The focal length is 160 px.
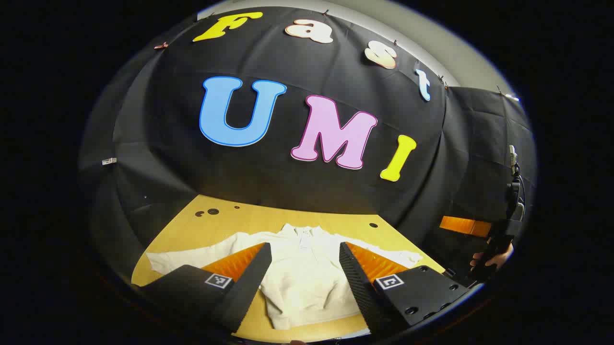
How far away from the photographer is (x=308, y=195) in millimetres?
743

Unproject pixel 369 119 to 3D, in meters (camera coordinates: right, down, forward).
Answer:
(0.268, -0.277, 0.581)

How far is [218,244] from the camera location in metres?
0.401

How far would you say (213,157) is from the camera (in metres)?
0.571

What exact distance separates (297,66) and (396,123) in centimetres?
52.6

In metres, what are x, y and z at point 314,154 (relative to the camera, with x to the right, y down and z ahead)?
(0.032, -0.103, 0.631)

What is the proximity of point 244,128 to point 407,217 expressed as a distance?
43.95 inches

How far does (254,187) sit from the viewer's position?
26.83 inches

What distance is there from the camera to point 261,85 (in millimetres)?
457

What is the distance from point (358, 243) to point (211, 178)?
0.738 meters

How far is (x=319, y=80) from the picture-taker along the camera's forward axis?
1.576 feet

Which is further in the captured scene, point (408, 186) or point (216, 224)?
point (408, 186)

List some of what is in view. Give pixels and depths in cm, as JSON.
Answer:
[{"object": "garment", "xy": [307, 282], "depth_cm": 33.9}, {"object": "bench", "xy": [249, 220], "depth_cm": 60.0}]

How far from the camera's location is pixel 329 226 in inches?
27.67

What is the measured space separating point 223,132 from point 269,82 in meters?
0.281

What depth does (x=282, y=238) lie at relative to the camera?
0.526 m

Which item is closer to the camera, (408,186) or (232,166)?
(232,166)

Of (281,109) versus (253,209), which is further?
(253,209)
